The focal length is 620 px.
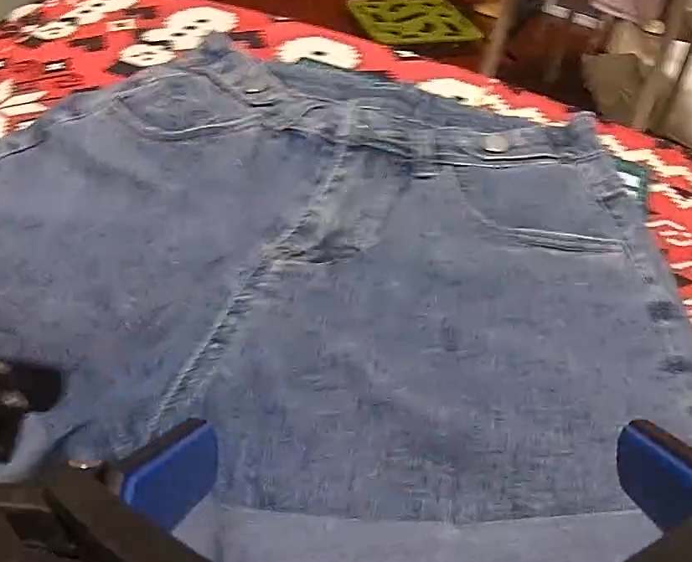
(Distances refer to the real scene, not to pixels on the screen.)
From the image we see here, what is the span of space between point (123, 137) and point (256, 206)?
0.118 metres

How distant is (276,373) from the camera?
10.95 inches

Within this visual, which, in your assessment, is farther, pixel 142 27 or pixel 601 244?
pixel 142 27

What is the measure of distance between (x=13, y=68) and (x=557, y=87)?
1338 mm

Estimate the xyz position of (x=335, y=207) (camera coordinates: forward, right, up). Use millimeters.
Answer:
(354, -6, 42)

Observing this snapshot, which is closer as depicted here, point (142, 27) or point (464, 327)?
point (464, 327)

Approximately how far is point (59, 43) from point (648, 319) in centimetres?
54.1

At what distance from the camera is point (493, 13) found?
1.684 metres

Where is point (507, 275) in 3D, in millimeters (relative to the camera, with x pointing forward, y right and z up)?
(328, 87, 3)

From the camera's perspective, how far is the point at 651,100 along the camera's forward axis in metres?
0.999

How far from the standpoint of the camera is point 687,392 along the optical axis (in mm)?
281

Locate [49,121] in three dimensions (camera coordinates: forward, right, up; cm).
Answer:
(40.3, -21.7, 11.3)

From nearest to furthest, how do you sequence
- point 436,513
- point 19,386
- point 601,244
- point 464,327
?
point 19,386
point 436,513
point 464,327
point 601,244

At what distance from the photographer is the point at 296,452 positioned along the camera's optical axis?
0.836ft

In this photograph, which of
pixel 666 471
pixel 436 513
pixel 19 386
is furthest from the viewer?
pixel 436 513

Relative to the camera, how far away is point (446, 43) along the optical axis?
1.513 meters

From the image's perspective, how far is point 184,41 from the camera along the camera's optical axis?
0.517 m

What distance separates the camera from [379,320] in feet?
0.983

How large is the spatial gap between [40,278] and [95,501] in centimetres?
25.5

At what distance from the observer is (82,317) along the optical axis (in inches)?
11.38

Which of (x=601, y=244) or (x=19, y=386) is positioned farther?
(x=601, y=244)

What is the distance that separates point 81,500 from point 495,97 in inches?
18.77

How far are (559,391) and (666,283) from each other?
11.7 centimetres
